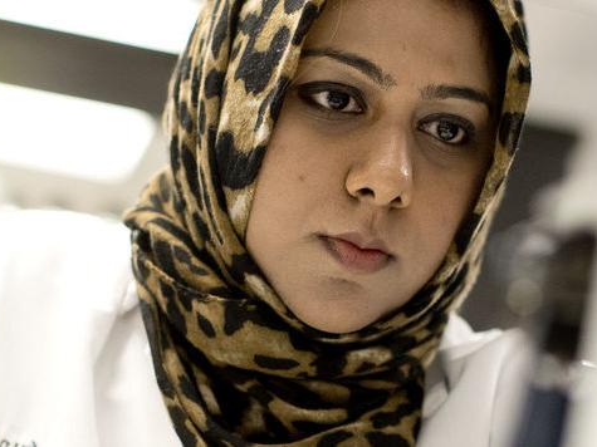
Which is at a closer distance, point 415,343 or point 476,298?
point 415,343

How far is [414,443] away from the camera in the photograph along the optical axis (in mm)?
1235

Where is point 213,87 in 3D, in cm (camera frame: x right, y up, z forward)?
(-7, 12, 120)

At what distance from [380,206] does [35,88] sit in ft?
7.20

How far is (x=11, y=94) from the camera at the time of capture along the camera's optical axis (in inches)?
127

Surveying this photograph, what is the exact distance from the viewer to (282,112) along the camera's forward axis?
1126 mm

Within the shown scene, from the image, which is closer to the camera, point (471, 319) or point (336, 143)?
point (336, 143)

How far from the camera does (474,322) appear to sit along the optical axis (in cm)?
310

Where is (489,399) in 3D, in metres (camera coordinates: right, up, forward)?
(0.18, -0.17, 1.28)

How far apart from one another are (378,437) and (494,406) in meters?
0.14

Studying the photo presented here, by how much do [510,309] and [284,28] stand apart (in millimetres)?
1930

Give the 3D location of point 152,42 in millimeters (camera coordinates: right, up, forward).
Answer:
(-339, 422, 3184)

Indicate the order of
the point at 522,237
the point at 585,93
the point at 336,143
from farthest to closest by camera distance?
the point at 585,93 → the point at 522,237 → the point at 336,143

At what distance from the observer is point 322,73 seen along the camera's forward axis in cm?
111

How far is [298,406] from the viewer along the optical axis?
1200 millimetres

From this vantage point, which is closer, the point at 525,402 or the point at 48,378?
the point at 48,378

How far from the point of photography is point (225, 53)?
121cm

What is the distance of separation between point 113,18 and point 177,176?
6.19 ft

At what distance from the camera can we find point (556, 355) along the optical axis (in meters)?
2.46

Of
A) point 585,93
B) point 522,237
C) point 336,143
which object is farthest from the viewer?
point 585,93

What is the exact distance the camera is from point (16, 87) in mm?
3152

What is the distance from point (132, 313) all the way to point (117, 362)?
2.0 inches

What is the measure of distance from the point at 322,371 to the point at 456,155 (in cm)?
22
